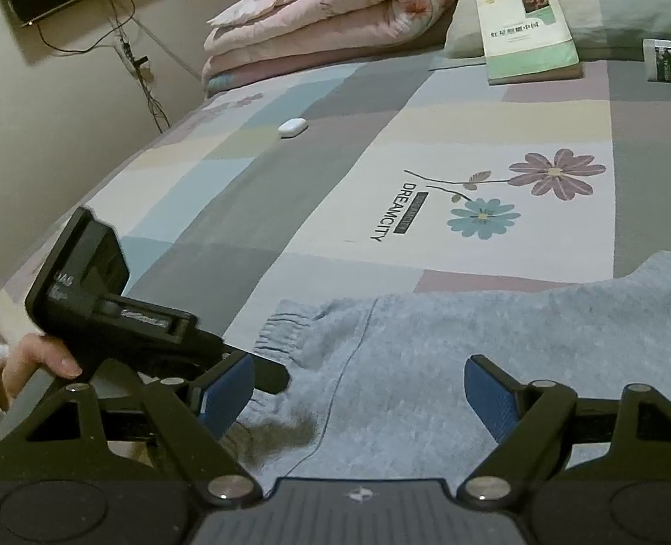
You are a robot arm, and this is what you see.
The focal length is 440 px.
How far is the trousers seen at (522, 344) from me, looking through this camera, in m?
About 0.267 m.

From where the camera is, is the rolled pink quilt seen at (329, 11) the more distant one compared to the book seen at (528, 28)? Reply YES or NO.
YES.

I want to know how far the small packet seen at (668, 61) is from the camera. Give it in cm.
About 45.0 cm.

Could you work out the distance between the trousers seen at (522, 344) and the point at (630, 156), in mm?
About 306 mm.

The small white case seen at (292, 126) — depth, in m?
About 0.772 m.

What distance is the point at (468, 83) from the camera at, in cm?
About 69.1 cm.

